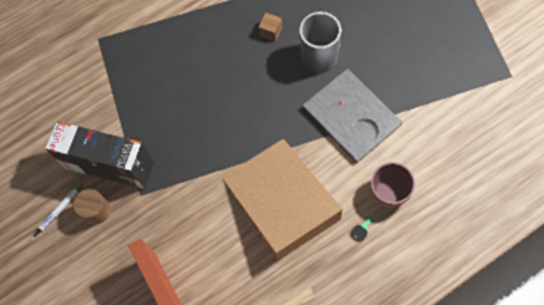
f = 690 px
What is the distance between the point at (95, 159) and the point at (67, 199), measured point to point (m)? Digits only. 0.11
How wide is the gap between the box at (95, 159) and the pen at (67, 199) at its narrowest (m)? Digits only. 0.02
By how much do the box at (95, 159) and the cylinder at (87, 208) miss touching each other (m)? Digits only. 0.03
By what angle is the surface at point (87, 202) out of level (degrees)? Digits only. 0
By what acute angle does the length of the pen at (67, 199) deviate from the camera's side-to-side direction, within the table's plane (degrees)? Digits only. 51
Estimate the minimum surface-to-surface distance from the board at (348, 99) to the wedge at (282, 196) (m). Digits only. 0.06
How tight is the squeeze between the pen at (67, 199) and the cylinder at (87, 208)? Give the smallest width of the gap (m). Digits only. 0.02
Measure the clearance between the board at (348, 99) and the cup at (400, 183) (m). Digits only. 0.04
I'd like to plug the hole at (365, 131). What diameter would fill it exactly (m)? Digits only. 0.04
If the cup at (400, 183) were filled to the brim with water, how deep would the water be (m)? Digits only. 0.05
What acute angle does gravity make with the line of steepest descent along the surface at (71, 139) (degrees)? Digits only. 90
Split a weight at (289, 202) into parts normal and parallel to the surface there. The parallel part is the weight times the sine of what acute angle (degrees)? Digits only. 20
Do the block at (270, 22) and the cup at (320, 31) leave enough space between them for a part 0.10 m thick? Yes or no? No.
